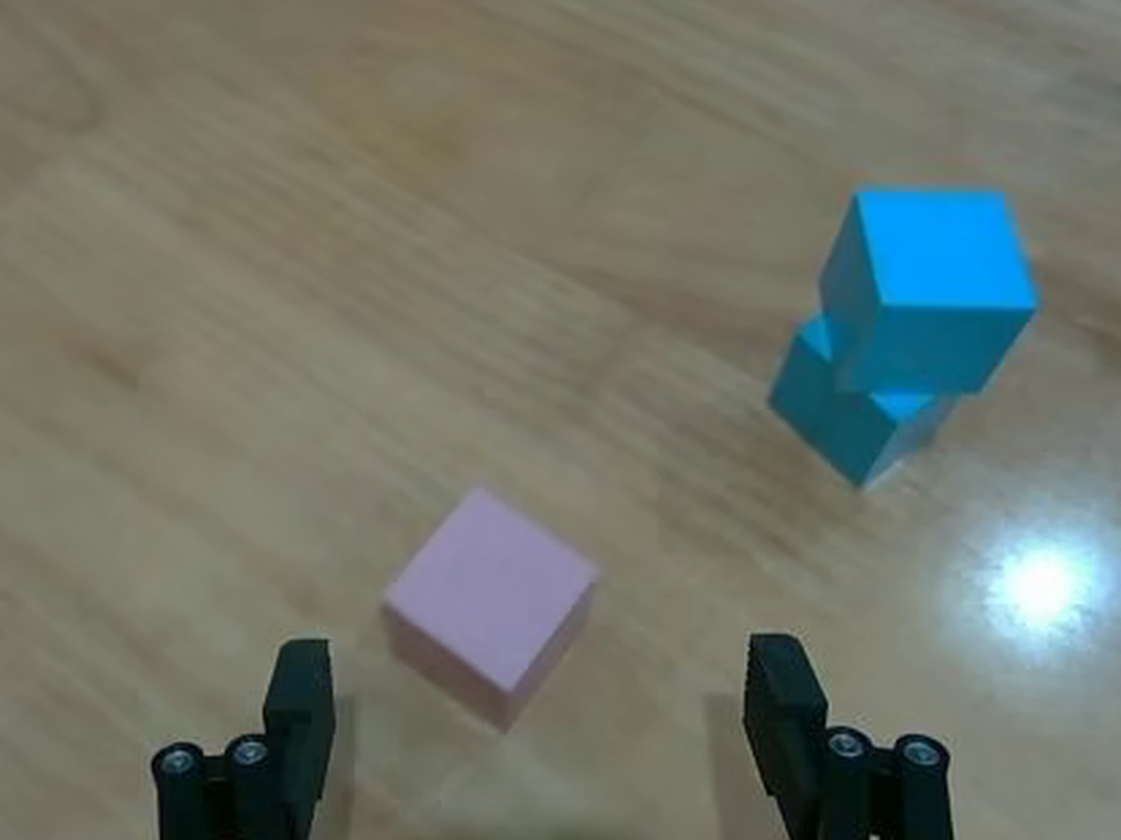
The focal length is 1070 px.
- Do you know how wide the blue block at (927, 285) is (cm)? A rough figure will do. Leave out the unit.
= 4
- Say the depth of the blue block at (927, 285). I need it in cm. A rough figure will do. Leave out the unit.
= 20
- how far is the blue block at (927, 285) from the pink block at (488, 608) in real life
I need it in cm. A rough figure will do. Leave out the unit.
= 10
